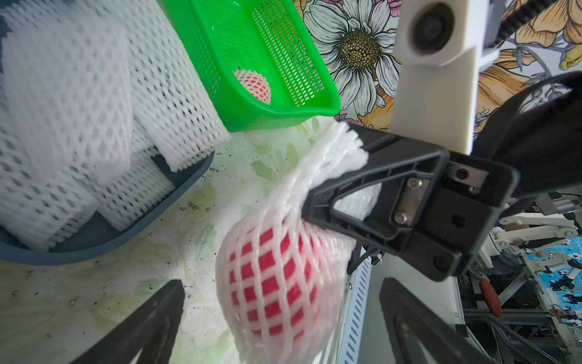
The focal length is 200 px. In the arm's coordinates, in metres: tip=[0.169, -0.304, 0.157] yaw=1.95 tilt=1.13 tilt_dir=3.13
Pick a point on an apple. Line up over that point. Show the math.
Apple: pixel (270, 264)
Going straight down, the gripper lands at: (285, 291)
Offset right in the picture ≈ -0.014 m
Offset up in the picture ≈ 0.009 m
Picture right, in the arm's axes = (cos(yaw), sin(yaw)) = (cos(1.95), sin(1.95)) = (-0.370, 0.929)
Picture up, in the arm's axes = (-sin(yaw), cos(yaw)) = (-0.929, -0.370)
Move = offset right × picture right + offset up × picture up = -0.014 × (-0.370, 0.929) + 0.009 × (-0.929, -0.370) = (-0.003, -0.016) m
Goal = tip + move = (0.169, -0.304) + (-0.003, -0.016) = (0.166, -0.320) m
Length of the move = √((-0.003)² + (-0.016)²) = 0.016 m
Lined up to begin with (within 0.02 m)? 0.016 < 0.02, so yes
